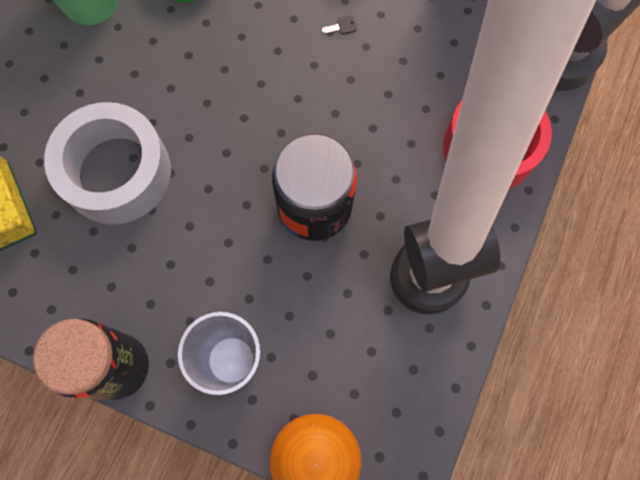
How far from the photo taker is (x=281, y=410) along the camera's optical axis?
614 mm

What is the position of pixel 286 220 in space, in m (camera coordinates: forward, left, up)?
(0.619, 0.032, 0.018)

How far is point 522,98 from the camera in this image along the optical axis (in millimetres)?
312

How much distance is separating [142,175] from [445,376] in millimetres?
345

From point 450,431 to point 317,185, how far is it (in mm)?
261

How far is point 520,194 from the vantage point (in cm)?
67.0

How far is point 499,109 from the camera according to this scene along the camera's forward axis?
32.3 centimetres

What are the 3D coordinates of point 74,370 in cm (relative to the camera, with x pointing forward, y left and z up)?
(49.8, 18.7, -9.9)

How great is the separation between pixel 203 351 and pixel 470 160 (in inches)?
13.08

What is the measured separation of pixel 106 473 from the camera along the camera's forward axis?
134.7 cm

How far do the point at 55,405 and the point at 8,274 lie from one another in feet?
2.75

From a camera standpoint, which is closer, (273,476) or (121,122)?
(273,476)

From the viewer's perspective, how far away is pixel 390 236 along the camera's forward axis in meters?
0.66

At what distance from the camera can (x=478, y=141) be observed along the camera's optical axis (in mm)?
354

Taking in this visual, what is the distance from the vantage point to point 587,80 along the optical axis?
0.69 m

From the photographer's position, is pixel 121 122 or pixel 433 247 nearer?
pixel 433 247

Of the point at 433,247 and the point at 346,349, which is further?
the point at 346,349

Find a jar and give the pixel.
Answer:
(314, 186)
